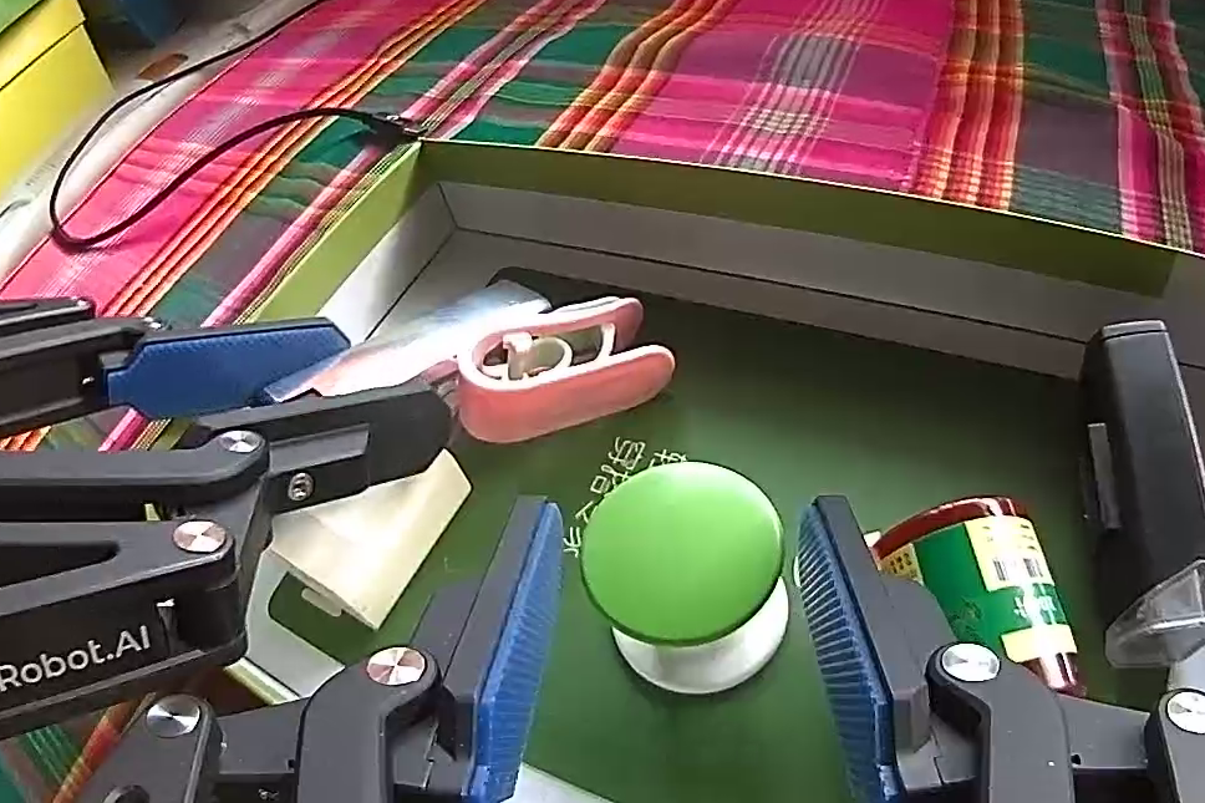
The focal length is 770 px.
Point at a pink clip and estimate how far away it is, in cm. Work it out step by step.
Location: (523, 386)
Edges: (544, 314), (577, 424)
Apparent size = √((577 - 544)² + (424 - 314)²) = 115 px
Real size ≈ 2.5 cm
Distance from the camera = focal length × real size / apparent size = 770 × 2.5 / 115 = 16.7 cm
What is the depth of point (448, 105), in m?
0.295
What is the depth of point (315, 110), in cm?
28.7
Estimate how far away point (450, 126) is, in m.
0.281
